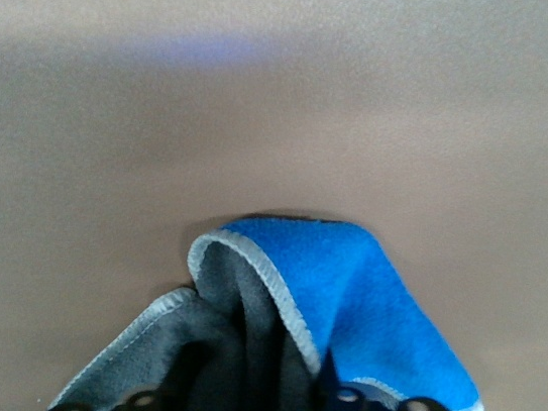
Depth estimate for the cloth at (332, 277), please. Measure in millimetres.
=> 125
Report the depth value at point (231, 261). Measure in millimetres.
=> 135
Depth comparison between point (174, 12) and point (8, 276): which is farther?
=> point (8, 276)
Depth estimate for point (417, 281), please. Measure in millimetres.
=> 153
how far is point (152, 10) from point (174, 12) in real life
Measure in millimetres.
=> 6
